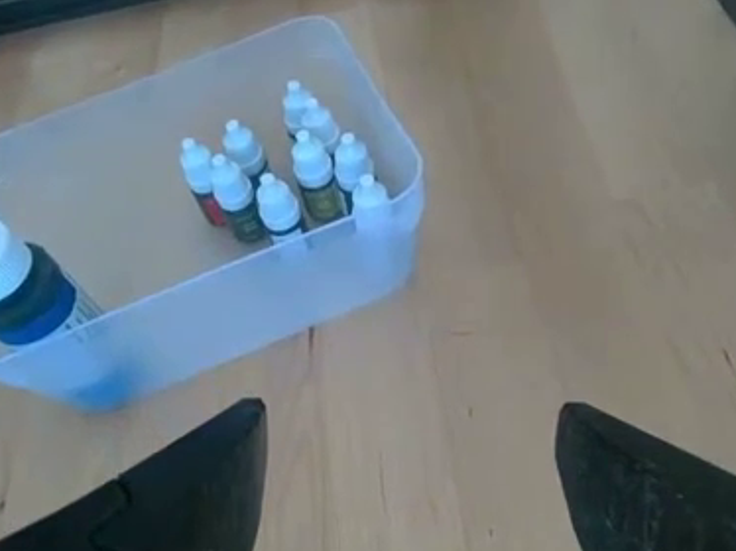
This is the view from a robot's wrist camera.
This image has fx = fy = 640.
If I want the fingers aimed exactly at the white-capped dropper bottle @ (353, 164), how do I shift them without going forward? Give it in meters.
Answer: Left: 0.011 m, up: 0.026 m
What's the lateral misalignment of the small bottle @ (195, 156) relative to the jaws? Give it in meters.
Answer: Left: 0.085 m
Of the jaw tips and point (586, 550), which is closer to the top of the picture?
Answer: The jaw tips
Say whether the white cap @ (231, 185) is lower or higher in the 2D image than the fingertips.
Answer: Higher
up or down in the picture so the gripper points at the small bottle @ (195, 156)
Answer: Up
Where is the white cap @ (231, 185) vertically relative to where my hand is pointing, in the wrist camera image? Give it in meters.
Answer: Up: 0.016 m
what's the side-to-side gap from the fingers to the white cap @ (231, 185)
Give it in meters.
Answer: Left: 0.067 m
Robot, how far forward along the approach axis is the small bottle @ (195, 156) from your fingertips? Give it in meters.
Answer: 0.210 m
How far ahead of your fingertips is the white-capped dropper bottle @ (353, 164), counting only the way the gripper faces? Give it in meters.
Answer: 0.191 m
